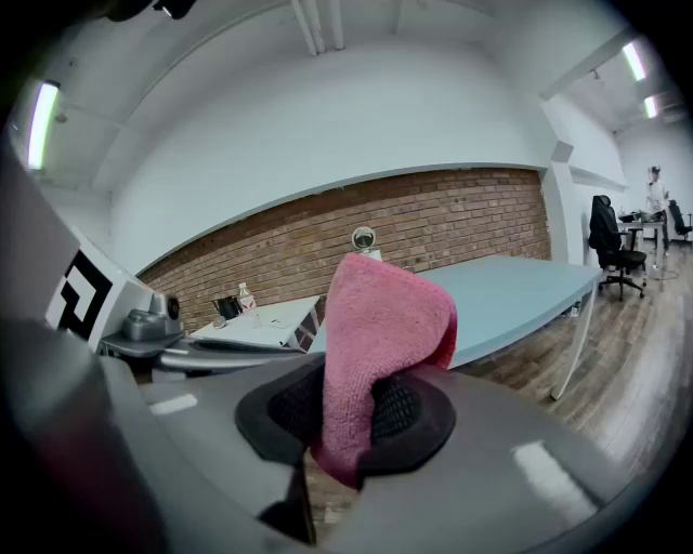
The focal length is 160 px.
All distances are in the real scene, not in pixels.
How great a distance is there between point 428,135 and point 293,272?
50.55 inches

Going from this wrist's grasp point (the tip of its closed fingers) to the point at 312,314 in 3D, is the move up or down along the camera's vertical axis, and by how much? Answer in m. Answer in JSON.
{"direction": "down", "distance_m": 0.213}

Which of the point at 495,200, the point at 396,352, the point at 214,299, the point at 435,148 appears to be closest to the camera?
the point at 396,352

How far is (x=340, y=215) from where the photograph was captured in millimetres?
1043

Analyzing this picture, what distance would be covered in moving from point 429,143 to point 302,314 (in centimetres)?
126.9

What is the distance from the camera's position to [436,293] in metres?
0.092

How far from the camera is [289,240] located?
1080 millimetres

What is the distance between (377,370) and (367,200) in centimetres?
108.8

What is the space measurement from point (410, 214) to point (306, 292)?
0.883 m

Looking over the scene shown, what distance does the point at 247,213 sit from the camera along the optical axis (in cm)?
98.2

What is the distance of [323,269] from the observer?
1093 millimetres

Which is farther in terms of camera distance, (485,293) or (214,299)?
(214,299)

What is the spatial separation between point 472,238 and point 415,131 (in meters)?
0.829

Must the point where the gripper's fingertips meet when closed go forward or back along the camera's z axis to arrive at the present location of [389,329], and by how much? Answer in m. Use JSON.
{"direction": "back", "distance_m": 0.025}

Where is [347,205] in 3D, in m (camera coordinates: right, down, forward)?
(-0.019, -0.441, 1.032)

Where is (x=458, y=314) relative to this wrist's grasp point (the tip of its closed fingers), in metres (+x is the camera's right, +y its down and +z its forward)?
(0.329, 0.073, 0.321)

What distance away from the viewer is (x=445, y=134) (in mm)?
803

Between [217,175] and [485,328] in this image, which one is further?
[217,175]

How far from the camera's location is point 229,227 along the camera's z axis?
1088 millimetres

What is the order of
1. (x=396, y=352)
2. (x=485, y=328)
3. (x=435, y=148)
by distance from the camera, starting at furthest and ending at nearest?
1. (x=435, y=148)
2. (x=485, y=328)
3. (x=396, y=352)

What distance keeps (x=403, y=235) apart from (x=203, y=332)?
1.397 metres

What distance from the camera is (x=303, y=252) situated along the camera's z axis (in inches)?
42.76

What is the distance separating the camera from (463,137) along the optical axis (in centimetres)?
79.4

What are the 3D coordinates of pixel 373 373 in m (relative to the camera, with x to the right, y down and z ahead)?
(0.010, 0.046, 0.067)

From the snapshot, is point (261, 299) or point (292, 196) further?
point (261, 299)

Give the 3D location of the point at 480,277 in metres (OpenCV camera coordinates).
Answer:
(0.611, 0.026, 0.653)

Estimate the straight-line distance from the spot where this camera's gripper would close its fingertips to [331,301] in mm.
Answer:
34
